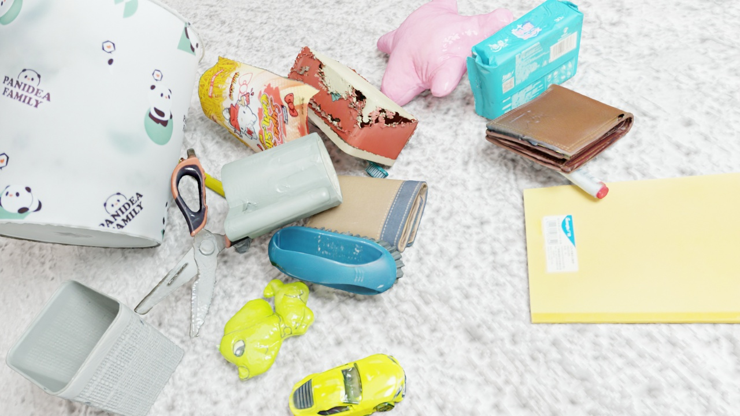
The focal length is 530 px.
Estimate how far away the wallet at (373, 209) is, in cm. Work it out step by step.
Opposite edges: (310, 217), (412, 245)
Actual size ≈ 11.3 cm
Size in the image = √((412 − 310)² + (245 − 217)²) = 106 px
Depth = focal length × actual size / size in the image = 530 × 11.3 / 106 = 56.5 cm
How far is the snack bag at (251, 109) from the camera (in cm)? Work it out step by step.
Opposite edges: (198, 90), (308, 126)
Actual size ≈ 14.1 cm
Size in the image = √((308 − 198)² + (126 − 90)²) = 116 px
Depth = focal length × actual size / size in the image = 530 × 14.1 / 116 = 64.4 cm
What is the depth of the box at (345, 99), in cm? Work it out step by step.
Opposite edges: (292, 67), (400, 151)
Actual size ≈ 16.1 cm
Size in the image = √((400 − 292)² + (151 − 67)²) = 137 px
Depth = focal length × actual size / size in the image = 530 × 16.1 / 137 = 62.3 cm
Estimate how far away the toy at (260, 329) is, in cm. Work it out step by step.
Opposite edges: (230, 362), (307, 285)
Actual size ≈ 10.8 cm
Size in the image = √((307 − 230)² + (362 − 285)²) = 109 px
Depth = focal length × actual size / size in the image = 530 × 10.8 / 109 = 52.5 cm
